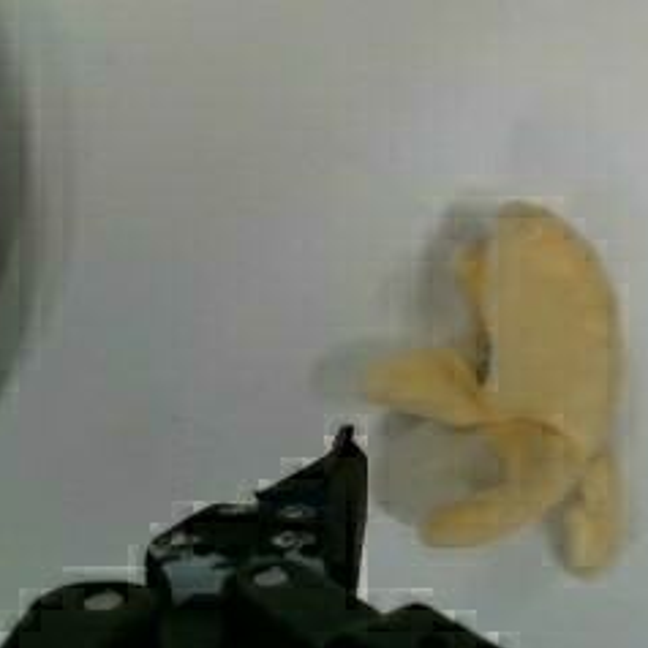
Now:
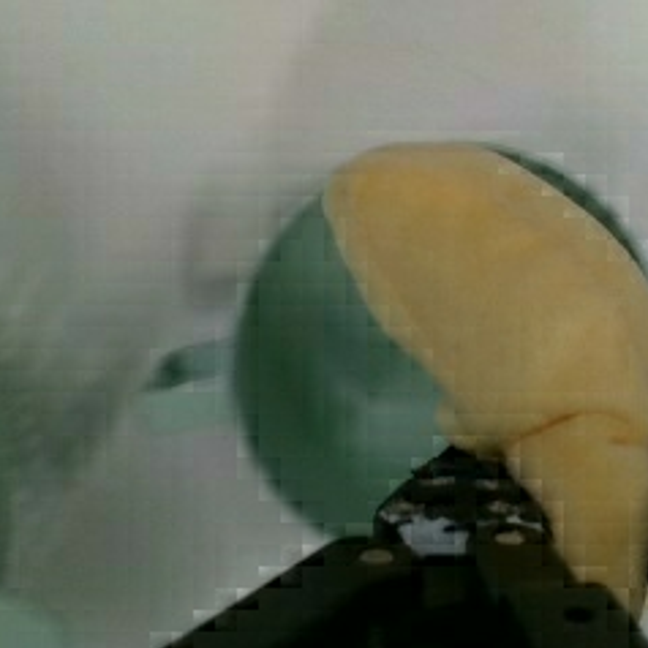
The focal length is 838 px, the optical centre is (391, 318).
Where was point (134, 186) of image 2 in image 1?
out of view
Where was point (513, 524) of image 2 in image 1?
on the gripper
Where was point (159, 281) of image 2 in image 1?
out of view
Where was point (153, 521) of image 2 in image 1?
out of view
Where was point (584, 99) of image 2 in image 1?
out of view
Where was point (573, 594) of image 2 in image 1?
on the gripper
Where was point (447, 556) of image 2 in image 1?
on the gripper
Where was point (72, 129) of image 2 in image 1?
out of view
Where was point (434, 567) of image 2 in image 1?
on the gripper
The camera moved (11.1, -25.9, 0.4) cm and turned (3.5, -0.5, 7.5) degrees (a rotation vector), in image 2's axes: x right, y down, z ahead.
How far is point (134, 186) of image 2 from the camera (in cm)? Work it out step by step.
In image 1: out of view, so can't triangulate
Depth by eye: about 30.5 cm
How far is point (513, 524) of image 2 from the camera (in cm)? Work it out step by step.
In image 1: it moves with the camera, so can't triangulate
Depth by eye: about 12.0 cm
